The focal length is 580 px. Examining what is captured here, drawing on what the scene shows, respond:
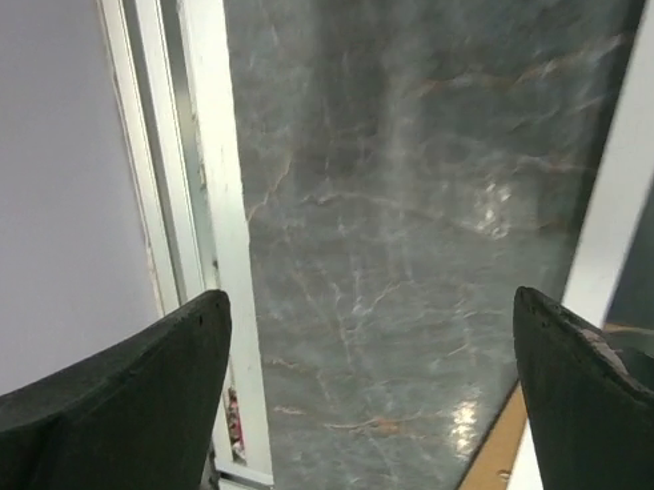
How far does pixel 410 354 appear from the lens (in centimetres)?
20.3

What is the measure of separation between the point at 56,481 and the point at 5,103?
17.4cm

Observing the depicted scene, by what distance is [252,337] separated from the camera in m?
0.248

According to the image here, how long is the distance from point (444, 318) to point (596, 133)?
7.7 centimetres

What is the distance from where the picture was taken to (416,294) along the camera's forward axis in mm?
188

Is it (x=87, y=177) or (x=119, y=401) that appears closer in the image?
(x=119, y=401)

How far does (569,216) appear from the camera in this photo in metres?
0.155

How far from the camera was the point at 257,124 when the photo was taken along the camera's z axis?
17.7 cm

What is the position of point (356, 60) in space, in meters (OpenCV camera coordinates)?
(0.008, -0.050, 0.155)

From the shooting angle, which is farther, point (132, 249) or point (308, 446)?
point (132, 249)

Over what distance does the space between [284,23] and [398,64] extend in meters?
0.034

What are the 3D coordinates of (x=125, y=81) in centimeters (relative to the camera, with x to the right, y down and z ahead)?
(-8.2, -6.7, 24.2)

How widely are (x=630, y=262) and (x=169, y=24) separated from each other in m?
0.159

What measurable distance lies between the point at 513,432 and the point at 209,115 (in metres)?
0.152

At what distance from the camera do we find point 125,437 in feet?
0.292

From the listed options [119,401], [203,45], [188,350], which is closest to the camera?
[119,401]

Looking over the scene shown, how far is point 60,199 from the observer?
238mm

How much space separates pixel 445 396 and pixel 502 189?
8.6cm

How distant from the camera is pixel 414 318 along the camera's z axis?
19.3 cm

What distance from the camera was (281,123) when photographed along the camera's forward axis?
0.174 m

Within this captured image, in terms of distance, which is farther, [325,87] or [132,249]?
[132,249]

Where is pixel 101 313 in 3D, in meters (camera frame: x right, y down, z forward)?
(-0.103, 0.032, 0.277)

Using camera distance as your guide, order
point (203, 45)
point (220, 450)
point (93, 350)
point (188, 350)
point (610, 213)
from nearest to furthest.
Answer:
point (188, 350), point (610, 213), point (203, 45), point (93, 350), point (220, 450)
